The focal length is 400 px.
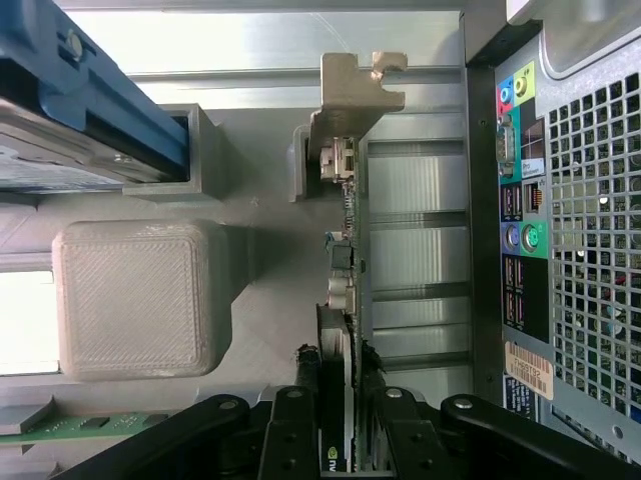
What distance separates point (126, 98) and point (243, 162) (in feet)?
0.32

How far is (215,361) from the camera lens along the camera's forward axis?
0.07 meters

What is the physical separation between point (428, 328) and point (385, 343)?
2.6 centimetres

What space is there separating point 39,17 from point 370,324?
0.617ft

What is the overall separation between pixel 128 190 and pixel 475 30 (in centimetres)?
17.7

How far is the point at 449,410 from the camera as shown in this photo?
0.10 meters

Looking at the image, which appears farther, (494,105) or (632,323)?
(494,105)

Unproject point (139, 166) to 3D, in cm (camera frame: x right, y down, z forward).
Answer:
(-6.2, -2.7, 13.6)

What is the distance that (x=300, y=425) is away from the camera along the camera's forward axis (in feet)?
0.29

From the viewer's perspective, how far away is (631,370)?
0.421ft

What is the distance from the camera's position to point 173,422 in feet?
0.30

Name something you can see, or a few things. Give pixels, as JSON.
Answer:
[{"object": "gpu", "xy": [344, 195]}]

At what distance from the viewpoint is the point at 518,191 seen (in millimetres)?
185

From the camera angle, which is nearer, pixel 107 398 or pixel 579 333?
pixel 579 333

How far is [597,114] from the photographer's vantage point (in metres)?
0.14

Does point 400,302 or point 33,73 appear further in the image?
point 400,302

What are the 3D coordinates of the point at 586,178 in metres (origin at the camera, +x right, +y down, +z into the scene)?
(0.098, -0.024, 0.144)

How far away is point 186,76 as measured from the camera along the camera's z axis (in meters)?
0.21
